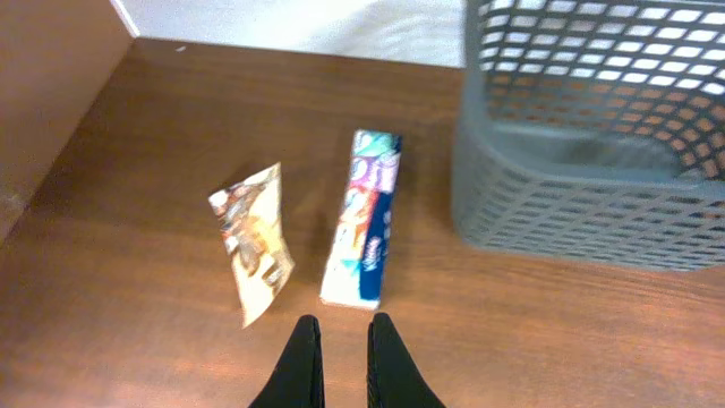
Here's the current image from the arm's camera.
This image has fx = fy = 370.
Q1. Report the depth value at the snack packet @ (255, 237). Answer in mm.
A1. 496 mm

Q2. For this photo, is the tissue pack @ (365, 221) or the point at (280, 153) closer to the camera?
A2. the tissue pack @ (365, 221)

Q3. Could you estimate how far the point at (554, 258) is from the camera? Answer in mm.
A3. 538 mm

Q4. In terms of depth, which comes first from the camera: the point at (300, 141) or the point at (130, 251)?
A4. the point at (130, 251)

